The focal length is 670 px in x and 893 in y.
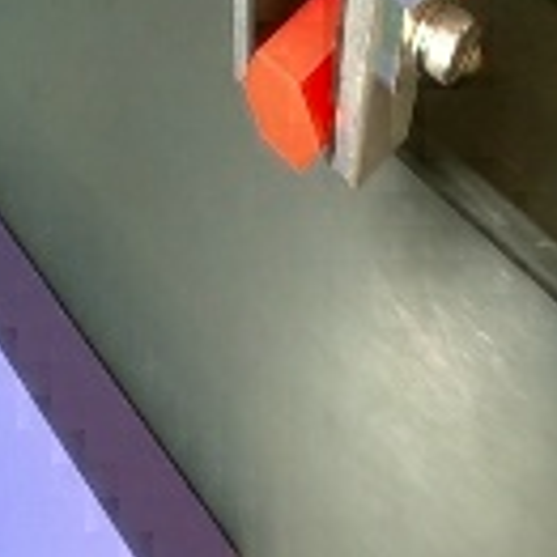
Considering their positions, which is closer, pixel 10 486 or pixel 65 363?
pixel 10 486

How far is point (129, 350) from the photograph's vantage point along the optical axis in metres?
0.271

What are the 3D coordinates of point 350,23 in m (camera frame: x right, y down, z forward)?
(0.014, -0.036, 0.123)

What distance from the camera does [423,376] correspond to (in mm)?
224

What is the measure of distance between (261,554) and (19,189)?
0.165 m

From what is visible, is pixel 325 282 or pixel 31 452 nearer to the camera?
pixel 31 452

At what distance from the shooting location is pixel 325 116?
0.148 metres

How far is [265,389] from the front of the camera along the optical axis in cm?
24.6

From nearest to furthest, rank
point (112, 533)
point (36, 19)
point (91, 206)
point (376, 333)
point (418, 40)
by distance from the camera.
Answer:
point (418, 40)
point (112, 533)
point (376, 333)
point (91, 206)
point (36, 19)

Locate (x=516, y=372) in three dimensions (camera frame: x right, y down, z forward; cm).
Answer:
(7.5, 2.2, 21.2)

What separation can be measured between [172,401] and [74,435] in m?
0.048

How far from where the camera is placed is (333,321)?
0.238 meters

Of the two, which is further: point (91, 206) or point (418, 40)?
point (91, 206)

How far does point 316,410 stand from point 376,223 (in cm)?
5.4

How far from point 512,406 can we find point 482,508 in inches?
1.02

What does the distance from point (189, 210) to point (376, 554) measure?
0.119m

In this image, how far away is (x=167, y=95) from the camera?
27.4 centimetres

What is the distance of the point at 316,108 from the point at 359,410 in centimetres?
10.8

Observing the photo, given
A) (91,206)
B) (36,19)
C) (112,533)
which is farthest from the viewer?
(36,19)

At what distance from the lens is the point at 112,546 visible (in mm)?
204

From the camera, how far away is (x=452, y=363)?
0.220 metres

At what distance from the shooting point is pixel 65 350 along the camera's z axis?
258 mm

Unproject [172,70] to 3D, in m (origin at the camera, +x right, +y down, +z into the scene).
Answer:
(-0.044, -0.065, 0.274)
